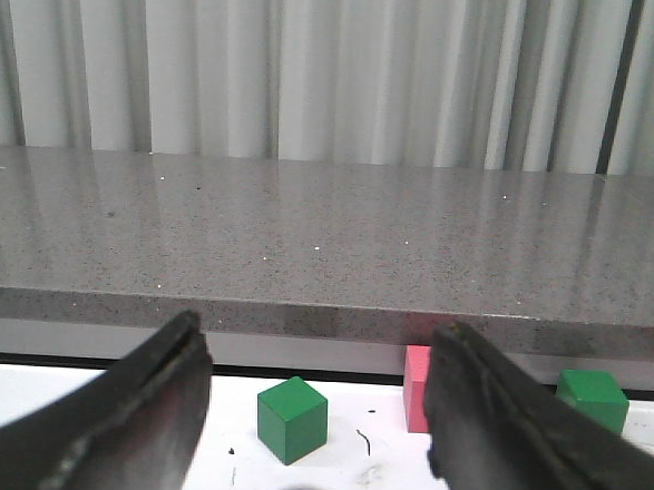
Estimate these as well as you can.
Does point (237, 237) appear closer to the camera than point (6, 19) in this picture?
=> yep
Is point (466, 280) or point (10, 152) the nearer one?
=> point (466, 280)
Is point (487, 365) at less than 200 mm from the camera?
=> yep
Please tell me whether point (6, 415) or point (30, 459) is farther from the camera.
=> point (6, 415)
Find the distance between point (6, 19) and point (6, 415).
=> about 921 mm
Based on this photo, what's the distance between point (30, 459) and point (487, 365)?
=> about 67 mm
